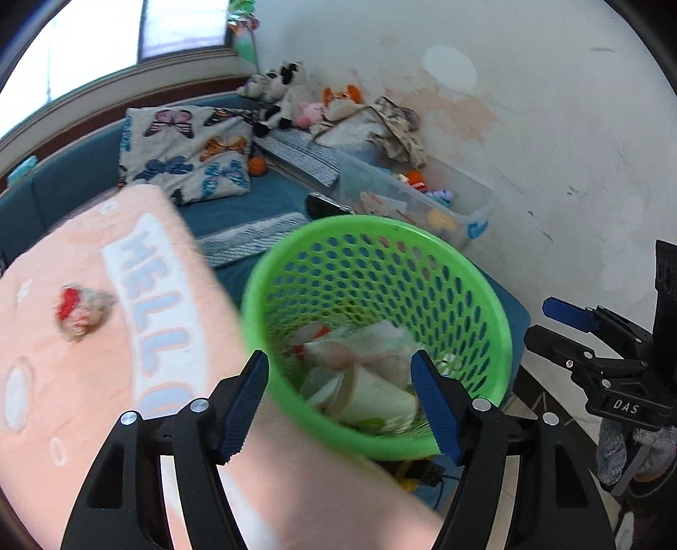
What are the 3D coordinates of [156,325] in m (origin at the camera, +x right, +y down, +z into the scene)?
(-0.165, 0.034, 0.195)

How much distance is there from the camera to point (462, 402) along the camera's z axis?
0.076 meters

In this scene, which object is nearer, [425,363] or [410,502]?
[425,363]

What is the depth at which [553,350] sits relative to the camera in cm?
11.8

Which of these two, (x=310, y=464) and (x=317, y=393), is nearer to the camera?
(x=310, y=464)

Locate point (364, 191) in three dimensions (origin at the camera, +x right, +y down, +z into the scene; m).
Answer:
(0.075, -0.269, 0.692)

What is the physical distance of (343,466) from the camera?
5.85 inches

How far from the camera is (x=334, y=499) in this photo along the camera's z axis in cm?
13.1

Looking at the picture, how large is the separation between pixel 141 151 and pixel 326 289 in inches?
37.44

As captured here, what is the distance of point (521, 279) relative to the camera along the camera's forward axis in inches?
27.81

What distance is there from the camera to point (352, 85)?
81.5cm

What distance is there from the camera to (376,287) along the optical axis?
388 mm

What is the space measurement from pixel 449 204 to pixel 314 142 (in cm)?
52.9

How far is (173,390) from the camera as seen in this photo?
0.162 metres

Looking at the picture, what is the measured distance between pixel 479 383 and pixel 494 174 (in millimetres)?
689

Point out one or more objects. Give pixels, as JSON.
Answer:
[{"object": "pink blanket", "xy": [64, 381]}, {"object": "green mesh basket", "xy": [504, 339]}, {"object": "crumpled red-and-white wrapper", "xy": [81, 313]}, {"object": "clear plastic cup", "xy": [328, 389]}]

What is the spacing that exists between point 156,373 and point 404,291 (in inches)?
12.85

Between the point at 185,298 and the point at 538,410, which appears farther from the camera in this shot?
the point at 538,410
